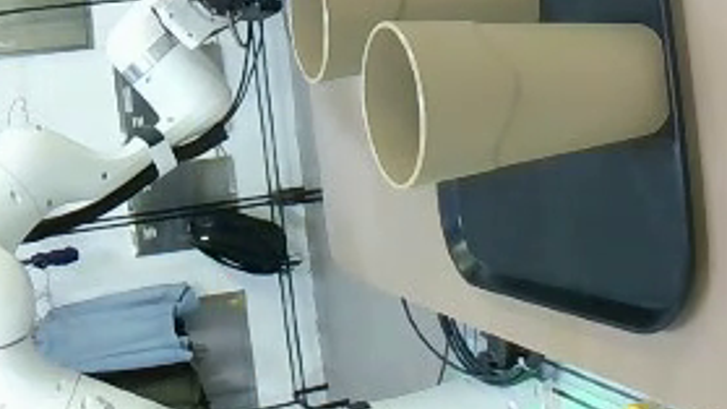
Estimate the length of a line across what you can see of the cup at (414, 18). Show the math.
True span ≈ 16.8 cm
Edges: (290, 18), (535, 18)
Span in pixels = 535 − 290 = 245 px
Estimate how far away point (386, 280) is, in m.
1.02
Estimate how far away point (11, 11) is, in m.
4.09
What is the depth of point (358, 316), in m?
4.04
